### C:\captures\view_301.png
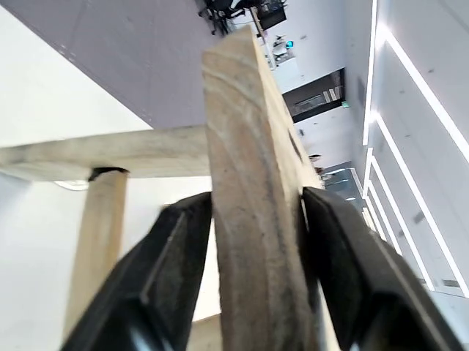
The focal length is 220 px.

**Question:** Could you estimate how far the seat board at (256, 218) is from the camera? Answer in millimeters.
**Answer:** 71

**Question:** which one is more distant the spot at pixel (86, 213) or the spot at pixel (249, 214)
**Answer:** spot at pixel (86, 213)

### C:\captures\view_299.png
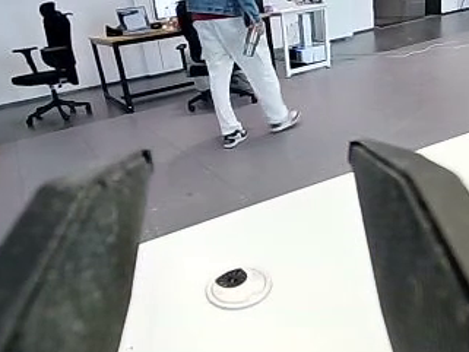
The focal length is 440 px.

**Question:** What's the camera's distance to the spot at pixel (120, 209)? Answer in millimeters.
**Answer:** 82

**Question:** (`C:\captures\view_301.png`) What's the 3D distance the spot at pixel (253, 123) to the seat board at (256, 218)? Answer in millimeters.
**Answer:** 37

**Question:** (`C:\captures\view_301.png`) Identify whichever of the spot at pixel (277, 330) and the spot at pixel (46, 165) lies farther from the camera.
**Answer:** spot at pixel (46, 165)

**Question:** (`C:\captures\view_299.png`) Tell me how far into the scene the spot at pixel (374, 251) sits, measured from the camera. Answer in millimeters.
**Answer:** 86

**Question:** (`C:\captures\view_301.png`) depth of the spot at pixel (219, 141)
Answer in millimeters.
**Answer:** 85

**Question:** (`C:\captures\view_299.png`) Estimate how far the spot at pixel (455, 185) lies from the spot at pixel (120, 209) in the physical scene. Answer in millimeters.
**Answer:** 57

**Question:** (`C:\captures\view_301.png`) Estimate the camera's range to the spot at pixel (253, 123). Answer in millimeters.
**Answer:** 83

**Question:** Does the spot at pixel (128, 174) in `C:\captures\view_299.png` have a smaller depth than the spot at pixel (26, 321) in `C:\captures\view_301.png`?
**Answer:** yes

